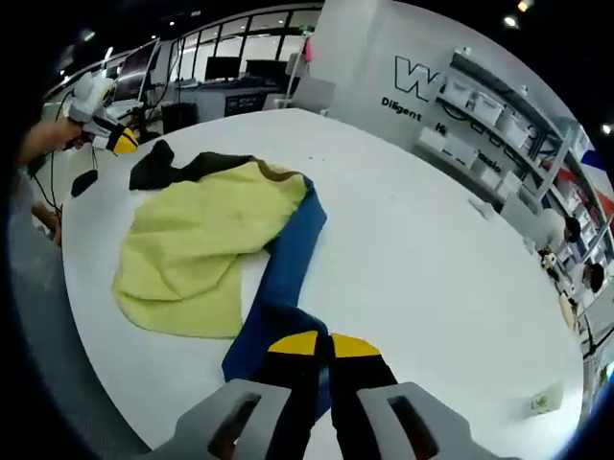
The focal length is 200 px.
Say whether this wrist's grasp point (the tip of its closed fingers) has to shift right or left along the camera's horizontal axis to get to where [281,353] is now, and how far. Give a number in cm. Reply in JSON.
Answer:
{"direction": "left", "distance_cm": 2.8}

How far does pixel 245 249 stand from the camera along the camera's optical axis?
0.729 feet

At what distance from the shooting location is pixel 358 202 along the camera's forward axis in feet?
1.287

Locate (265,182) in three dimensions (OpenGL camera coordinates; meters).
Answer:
(-0.097, 0.105, -0.355)

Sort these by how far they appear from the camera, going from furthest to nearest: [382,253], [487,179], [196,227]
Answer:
1. [487,179]
2. [382,253]
3. [196,227]

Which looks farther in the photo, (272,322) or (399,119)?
(399,119)

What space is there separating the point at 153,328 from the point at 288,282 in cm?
16.4

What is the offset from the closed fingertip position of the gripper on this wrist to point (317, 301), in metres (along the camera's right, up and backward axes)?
(-0.012, -0.016, -0.097)

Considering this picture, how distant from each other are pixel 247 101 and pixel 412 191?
7.148ft

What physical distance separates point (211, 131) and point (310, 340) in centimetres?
67.4

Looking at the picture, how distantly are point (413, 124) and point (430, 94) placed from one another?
482 millimetres

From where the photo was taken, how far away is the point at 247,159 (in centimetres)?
36.2

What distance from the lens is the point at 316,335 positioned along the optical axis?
3.91 inches

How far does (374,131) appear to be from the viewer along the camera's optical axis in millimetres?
2297

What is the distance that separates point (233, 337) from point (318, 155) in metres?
0.483

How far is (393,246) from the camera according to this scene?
1.072 feet

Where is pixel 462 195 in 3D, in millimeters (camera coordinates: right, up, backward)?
(605, 182, -674)

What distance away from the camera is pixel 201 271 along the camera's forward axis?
197 millimetres

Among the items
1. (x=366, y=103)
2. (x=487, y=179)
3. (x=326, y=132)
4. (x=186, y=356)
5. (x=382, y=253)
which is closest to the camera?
(x=186, y=356)

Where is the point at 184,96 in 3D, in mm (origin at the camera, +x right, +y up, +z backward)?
(-1716, 1847, -1676)

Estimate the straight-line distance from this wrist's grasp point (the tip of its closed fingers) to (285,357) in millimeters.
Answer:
56

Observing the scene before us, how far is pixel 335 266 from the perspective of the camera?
0.267 meters

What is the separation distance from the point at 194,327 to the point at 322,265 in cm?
17.4

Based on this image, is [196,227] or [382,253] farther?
[382,253]

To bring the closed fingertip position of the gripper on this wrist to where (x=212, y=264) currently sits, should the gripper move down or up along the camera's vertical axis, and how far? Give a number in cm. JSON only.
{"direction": "up", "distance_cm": 2.7}

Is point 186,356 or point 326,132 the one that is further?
point 326,132

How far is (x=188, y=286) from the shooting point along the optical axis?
0.187 metres
